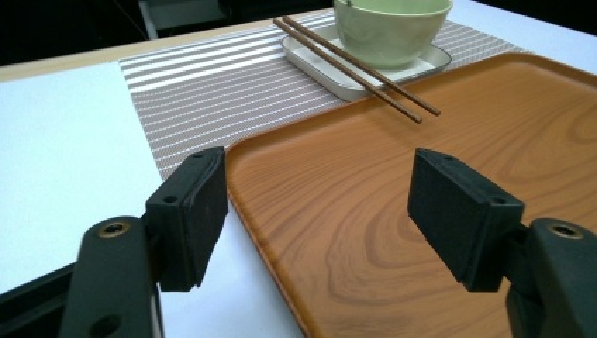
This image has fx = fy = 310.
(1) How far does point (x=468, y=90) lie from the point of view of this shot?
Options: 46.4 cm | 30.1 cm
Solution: 30.1 cm
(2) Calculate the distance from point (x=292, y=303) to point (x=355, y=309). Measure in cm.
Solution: 3.2 cm
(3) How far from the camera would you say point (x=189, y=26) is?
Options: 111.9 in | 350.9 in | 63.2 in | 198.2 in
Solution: 63.2 in
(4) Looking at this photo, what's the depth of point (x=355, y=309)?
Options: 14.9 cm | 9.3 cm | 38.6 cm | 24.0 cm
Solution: 14.9 cm
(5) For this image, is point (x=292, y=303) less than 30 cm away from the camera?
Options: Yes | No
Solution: Yes
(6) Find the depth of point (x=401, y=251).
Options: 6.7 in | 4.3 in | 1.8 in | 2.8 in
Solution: 6.7 in
